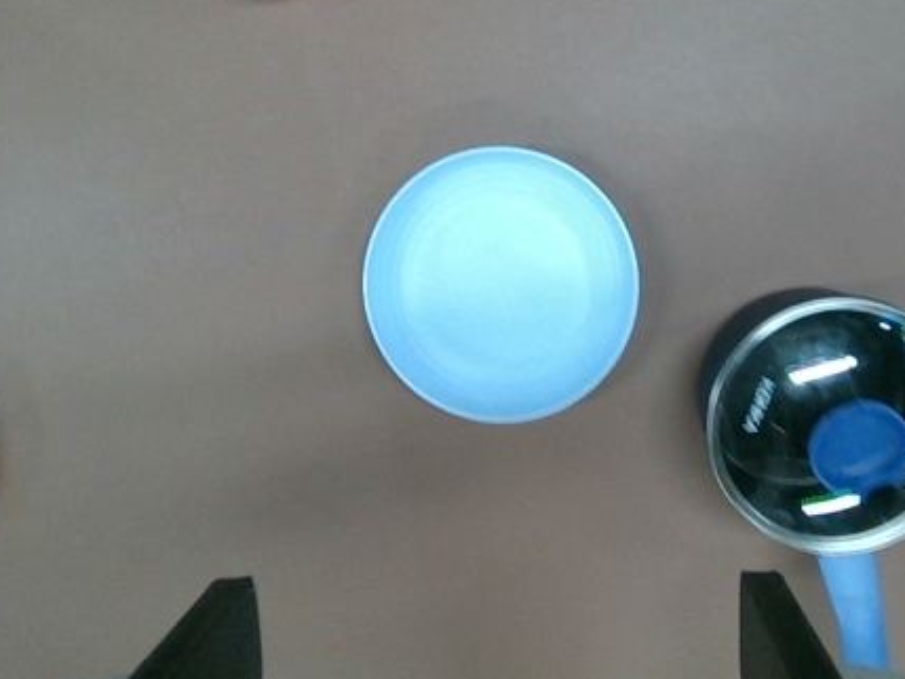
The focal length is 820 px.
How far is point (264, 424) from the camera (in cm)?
63.2
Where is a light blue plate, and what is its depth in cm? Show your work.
Position in the image: (498, 283)
Edges: (363, 285), (638, 285)
Size in the image = 638 - 363 = 275 px
Real size ≈ 19.8 cm
Depth = focal length · real size / size in the image = 820 · 19.8 / 275 = 59.0 cm
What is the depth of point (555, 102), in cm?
59.5
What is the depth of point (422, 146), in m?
0.603
